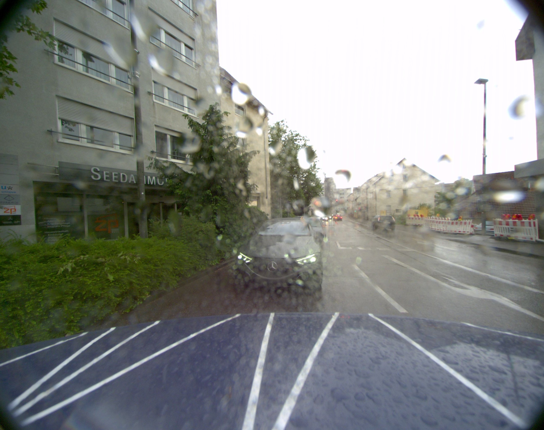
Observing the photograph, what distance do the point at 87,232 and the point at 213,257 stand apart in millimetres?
7606

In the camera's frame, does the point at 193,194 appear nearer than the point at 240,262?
No

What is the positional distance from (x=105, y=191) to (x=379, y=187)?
40133mm

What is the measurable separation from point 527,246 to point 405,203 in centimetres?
3047

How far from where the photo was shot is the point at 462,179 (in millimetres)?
68376

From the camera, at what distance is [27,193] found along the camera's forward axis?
600 cm

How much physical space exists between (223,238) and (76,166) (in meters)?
5.86

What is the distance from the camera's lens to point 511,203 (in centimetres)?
2370

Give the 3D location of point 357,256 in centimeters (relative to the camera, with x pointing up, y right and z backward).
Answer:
(-160, 344, -779)

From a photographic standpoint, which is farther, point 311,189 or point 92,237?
point 311,189

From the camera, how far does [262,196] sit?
1777 cm

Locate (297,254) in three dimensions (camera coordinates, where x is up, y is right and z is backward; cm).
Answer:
(-78, 50, -393)

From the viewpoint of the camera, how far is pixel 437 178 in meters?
34.0

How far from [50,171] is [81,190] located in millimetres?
2467

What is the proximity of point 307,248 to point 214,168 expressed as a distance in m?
4.03

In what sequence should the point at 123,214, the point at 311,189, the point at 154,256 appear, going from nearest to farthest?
1. the point at 154,256
2. the point at 123,214
3. the point at 311,189

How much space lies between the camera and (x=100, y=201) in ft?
44.5

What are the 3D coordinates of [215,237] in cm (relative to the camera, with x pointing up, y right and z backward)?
(-73, -202, -665)

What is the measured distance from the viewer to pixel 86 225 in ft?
29.5

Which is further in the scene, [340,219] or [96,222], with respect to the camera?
[340,219]

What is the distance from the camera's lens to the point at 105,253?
11.7 feet

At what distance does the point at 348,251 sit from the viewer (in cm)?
901

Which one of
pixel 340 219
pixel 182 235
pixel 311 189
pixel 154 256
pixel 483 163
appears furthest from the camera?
pixel 340 219
